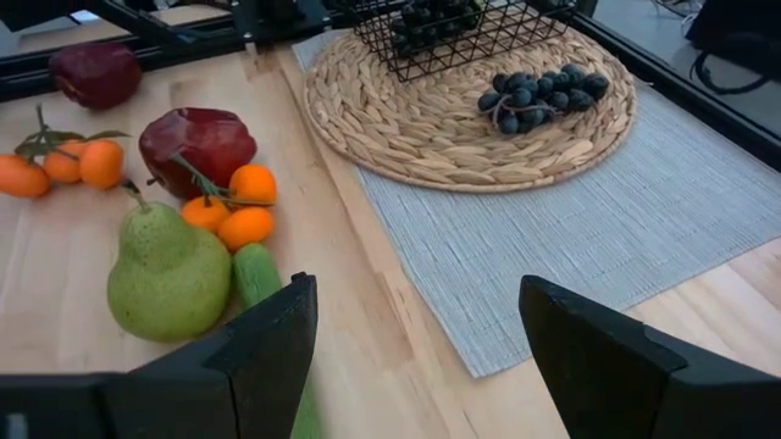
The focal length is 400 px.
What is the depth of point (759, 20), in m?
1.797
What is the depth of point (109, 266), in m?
0.321
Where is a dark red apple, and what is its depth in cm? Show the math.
Pixel: (200, 139)
Opposite edges: (155, 175), (241, 121)
Size in the image = √((241 - 155)² + (175 - 121)²) = 102 px
Real size ≈ 8.2 cm
Depth = focal length · real size / size in the image = 400 · 8.2 / 102 = 32.2 cm
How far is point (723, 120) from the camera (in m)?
0.397
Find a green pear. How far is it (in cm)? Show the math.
Pixel: (165, 271)
Opposite edges: (154, 340), (184, 220)
Size in the image = √((184 - 154)² + (340 - 220)²) = 124 px
Real size ≈ 7.7 cm
Depth = focal length · real size / size in the image = 400 · 7.7 / 124 = 24.8 cm
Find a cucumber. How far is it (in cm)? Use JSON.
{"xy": [255, 273], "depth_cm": 27.2}
